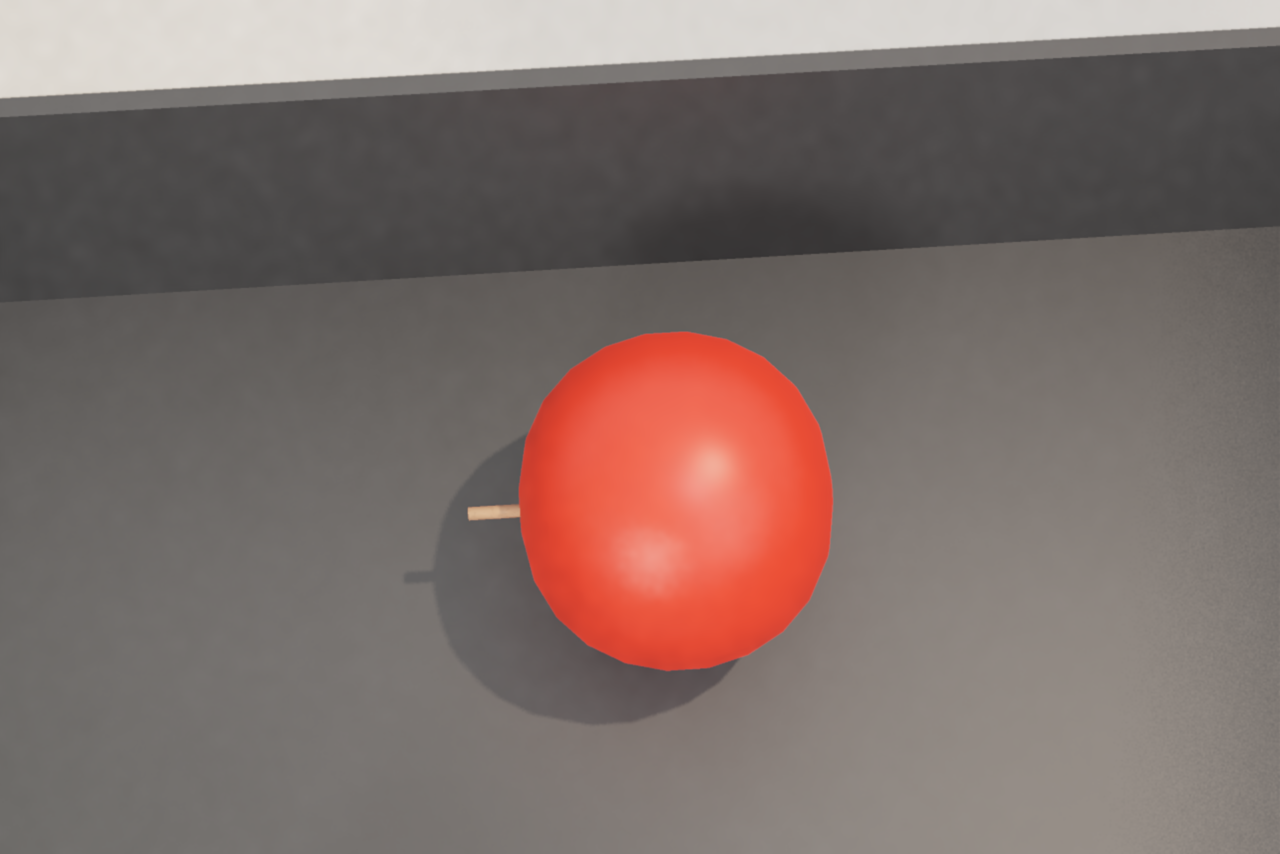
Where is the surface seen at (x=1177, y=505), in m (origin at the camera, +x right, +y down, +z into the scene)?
(0.116, 0.017, 0.379)

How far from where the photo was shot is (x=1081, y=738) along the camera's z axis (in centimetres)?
35.9

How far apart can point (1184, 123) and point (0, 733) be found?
0.273 meters

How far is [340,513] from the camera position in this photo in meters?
0.378

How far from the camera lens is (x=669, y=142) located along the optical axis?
357 millimetres

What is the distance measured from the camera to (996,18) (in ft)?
5.106

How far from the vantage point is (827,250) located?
1.321 feet

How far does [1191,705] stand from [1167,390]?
0.235ft

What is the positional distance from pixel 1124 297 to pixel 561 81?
145 mm

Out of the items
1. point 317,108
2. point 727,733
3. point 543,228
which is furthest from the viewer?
point 543,228

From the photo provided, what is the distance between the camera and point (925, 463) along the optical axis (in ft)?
1.257

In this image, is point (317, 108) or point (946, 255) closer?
point (317, 108)

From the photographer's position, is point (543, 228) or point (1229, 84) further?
point (543, 228)

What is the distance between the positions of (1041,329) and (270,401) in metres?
0.173

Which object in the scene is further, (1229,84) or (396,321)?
(396,321)

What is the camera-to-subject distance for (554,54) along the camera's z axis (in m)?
1.538

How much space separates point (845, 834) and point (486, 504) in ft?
0.335

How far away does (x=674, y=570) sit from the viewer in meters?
0.313

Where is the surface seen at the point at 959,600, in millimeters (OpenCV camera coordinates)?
(67, 37, 371)

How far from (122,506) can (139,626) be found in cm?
2.8

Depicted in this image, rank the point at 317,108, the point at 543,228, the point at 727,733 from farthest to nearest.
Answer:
the point at 543,228, the point at 727,733, the point at 317,108

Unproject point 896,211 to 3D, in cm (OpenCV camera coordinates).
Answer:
(5.7, -4.8, 38.9)

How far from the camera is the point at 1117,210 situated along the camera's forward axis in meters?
0.395
